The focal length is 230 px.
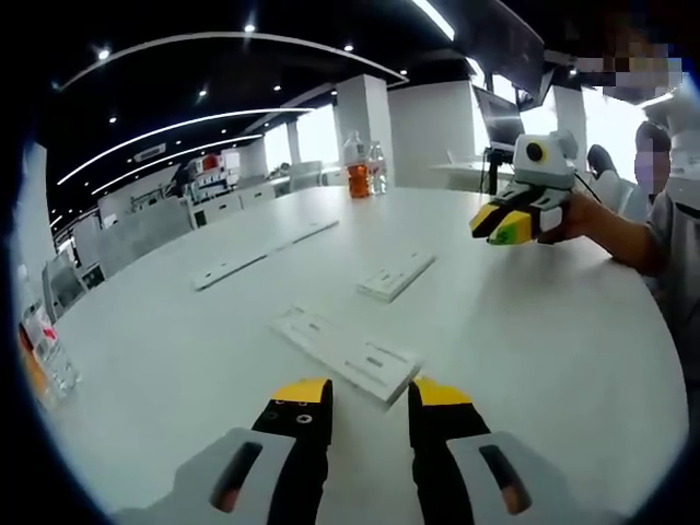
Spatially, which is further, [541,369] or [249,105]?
[249,105]

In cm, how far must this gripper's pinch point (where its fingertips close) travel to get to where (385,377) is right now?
2.4

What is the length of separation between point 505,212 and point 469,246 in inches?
4.03

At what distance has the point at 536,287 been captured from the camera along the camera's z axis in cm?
19.4

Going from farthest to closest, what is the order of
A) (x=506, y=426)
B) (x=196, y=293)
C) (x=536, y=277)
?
(x=196, y=293), (x=536, y=277), (x=506, y=426)

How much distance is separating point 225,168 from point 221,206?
3452mm

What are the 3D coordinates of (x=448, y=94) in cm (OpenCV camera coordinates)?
(159.1, -345.5, 335.8)

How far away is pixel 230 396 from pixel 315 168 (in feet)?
9.023

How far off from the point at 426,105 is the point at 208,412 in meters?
5.163

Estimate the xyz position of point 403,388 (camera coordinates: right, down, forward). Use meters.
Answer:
(0.021, 0.071, 0.126)

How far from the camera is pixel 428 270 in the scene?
0.251m

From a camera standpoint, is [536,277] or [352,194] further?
[352,194]

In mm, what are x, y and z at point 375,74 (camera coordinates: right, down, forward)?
(151, -3761, 3260)

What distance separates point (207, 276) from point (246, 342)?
7.65 inches

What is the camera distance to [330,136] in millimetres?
4632

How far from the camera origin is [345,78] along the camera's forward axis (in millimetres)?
3347

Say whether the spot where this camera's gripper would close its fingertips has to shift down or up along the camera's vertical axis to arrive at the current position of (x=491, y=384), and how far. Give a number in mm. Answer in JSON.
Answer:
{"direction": "down", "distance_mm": 19}

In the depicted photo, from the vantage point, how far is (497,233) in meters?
0.172

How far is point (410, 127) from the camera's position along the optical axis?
4.109 metres

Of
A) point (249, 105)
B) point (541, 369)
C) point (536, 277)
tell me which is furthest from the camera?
point (249, 105)

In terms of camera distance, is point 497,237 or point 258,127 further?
point 258,127

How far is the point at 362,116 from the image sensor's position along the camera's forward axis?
3.543m

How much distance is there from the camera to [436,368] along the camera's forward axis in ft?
0.447

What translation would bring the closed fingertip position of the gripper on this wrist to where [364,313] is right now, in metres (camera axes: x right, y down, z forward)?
(0.000, -0.014, 0.072)

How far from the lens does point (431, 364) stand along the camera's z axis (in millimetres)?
140

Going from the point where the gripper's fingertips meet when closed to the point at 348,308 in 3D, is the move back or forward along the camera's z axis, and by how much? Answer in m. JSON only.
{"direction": "forward", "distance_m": 0.080}

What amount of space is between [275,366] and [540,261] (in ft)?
1.032
